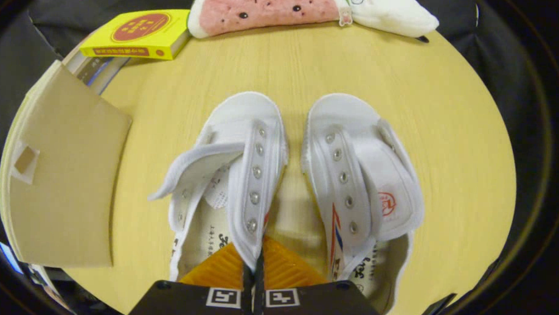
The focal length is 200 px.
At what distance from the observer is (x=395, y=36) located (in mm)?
290

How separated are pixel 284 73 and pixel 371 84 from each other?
0.421 ft

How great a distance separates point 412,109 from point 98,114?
41.8cm

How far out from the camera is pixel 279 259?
10.9cm

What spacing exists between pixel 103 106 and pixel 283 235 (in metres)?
0.272

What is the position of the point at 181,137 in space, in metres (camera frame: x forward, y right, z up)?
(0.215, -0.118, 0.028)

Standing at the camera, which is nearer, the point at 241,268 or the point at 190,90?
the point at 241,268

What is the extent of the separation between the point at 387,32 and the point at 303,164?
1.313ft

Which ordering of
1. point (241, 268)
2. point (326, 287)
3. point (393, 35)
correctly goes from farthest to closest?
1. point (393, 35)
2. point (241, 268)
3. point (326, 287)

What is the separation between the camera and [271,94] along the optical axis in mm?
236

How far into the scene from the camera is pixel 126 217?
17.8cm

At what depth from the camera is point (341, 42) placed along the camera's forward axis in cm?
28.0

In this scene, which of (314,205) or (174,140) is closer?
(314,205)

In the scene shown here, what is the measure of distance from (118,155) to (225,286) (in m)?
0.245

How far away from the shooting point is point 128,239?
0.547ft

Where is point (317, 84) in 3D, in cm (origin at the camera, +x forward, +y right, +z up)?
(24.1, 5.2, 11.0)

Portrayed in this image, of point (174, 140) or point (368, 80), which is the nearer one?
point (174, 140)

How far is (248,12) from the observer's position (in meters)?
0.233

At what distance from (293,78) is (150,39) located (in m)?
0.286

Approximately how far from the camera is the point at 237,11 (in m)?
0.227

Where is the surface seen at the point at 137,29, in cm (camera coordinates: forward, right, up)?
(23.4, -28.7, 30.9)

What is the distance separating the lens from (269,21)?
0.264 metres

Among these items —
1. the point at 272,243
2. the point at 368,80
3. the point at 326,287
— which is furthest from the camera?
the point at 368,80
